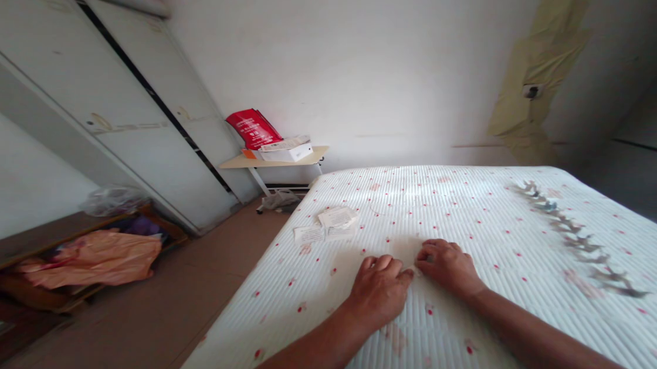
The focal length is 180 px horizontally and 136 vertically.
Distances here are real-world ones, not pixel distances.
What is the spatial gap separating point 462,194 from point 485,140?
3.028ft

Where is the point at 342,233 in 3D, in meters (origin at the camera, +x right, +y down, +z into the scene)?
(0.037, 0.162, 0.467)

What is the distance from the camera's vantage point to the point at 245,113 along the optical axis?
4.350 ft

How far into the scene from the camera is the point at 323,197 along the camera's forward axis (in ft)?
2.08

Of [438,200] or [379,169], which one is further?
[379,169]

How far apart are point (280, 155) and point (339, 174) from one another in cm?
65.1

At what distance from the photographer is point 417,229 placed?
1.397 feet

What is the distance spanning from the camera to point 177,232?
1527 mm

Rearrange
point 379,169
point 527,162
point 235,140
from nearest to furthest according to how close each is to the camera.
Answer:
1. point 379,169
2. point 527,162
3. point 235,140

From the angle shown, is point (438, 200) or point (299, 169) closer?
point (438, 200)

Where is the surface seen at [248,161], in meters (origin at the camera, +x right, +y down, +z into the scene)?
(-0.663, -0.262, 1.646)

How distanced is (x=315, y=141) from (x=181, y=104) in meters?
0.93

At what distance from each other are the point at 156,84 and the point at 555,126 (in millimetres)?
2406

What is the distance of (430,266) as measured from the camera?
30.4 centimetres

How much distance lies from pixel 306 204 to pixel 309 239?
0.18 meters

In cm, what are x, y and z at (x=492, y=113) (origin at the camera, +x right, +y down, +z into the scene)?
(95.3, -55.1, 94.5)

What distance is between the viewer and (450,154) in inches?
46.97

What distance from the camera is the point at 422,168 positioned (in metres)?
0.68

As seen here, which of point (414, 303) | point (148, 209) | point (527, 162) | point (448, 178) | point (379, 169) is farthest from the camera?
point (148, 209)

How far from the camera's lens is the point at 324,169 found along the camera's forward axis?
1.50m

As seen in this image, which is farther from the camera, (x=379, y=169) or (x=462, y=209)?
(x=379, y=169)

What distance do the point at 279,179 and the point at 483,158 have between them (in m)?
1.68

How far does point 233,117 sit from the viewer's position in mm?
1355
